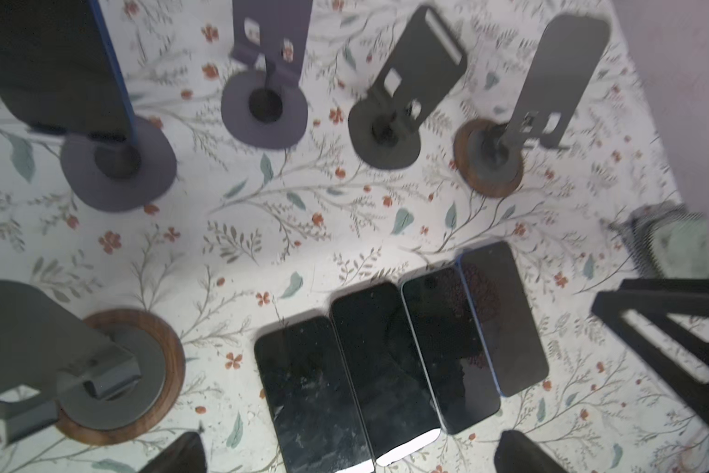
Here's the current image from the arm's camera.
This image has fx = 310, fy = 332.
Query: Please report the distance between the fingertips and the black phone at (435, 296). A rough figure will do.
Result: 0.22m
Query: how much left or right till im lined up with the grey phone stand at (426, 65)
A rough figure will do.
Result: Right: 0.05m
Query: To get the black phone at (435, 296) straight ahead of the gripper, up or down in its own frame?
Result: Down
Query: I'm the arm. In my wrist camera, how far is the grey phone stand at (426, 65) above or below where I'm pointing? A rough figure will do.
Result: Up: 0.11m
